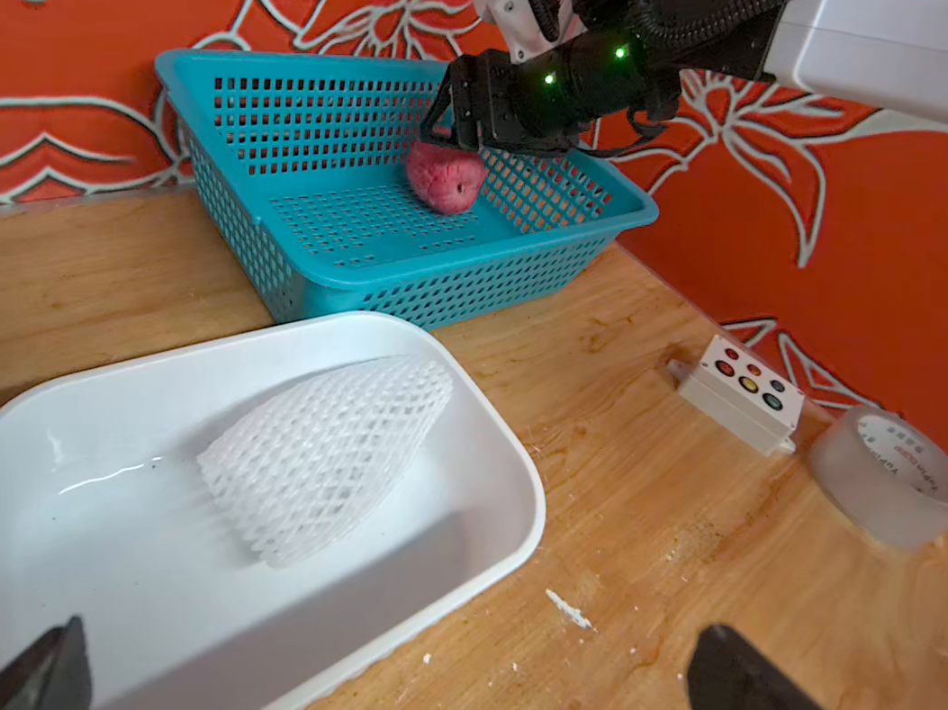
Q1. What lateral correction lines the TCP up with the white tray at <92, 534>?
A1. 142 millimeters to the left

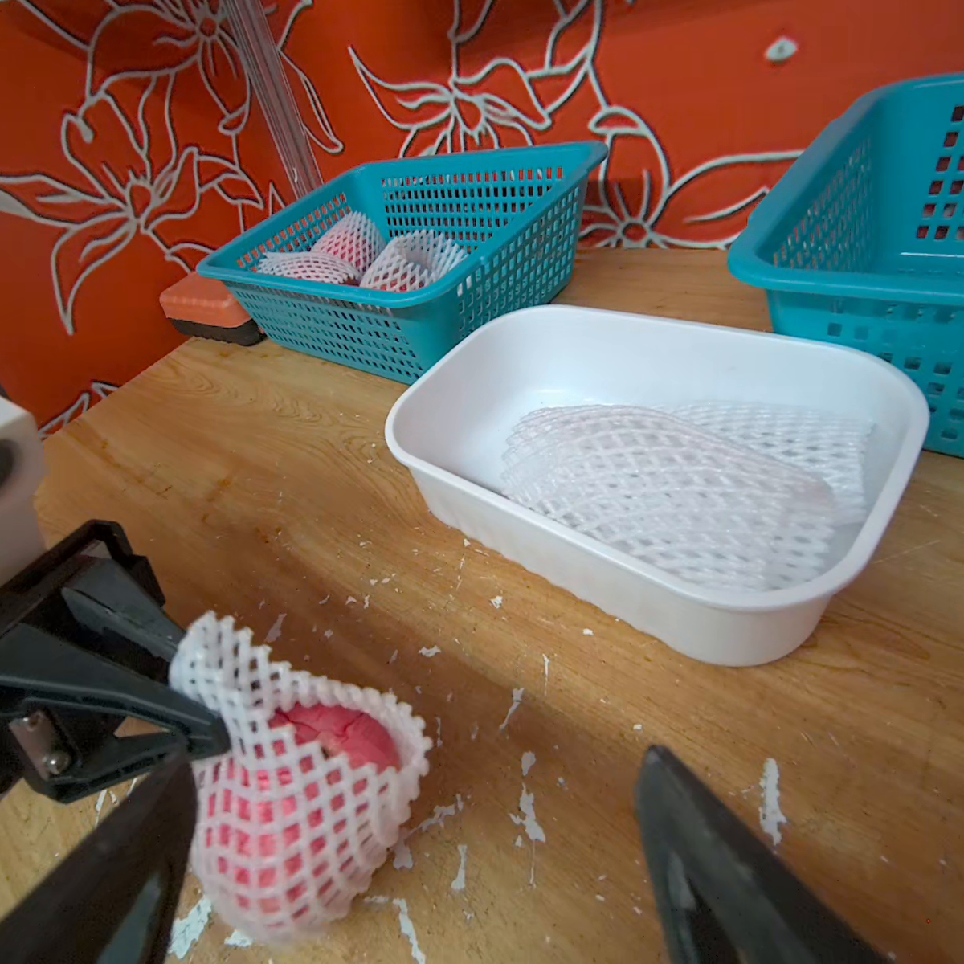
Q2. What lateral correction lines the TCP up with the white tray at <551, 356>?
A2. 94 millimeters to the right

